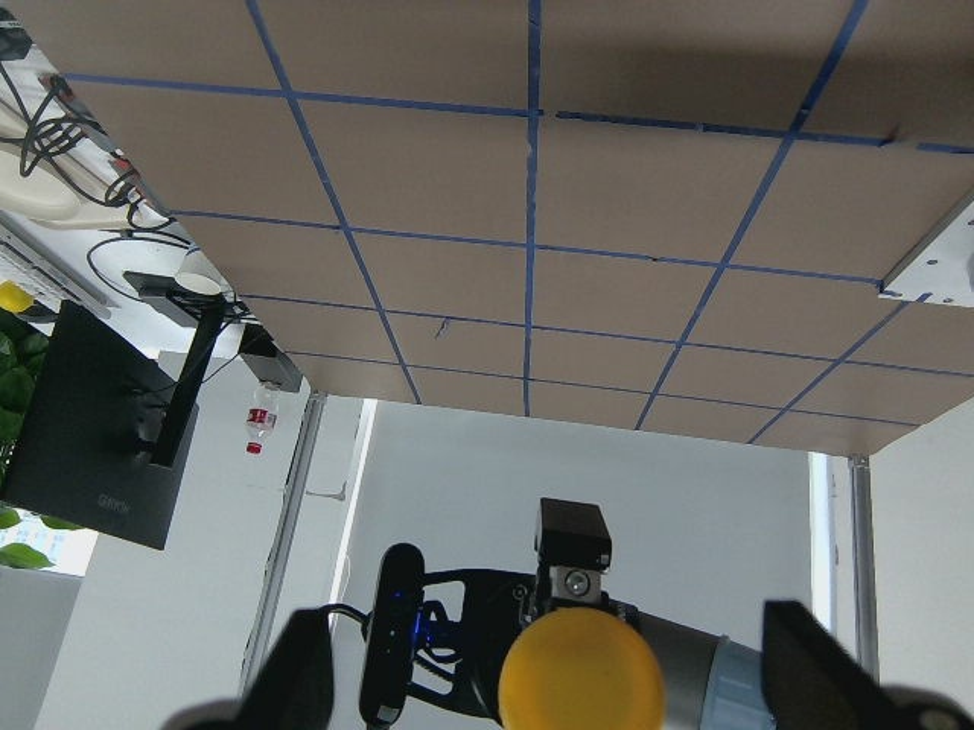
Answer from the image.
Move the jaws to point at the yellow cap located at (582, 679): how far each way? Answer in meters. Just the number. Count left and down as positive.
-0.021, 0.067
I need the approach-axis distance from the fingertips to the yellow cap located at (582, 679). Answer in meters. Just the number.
0.090
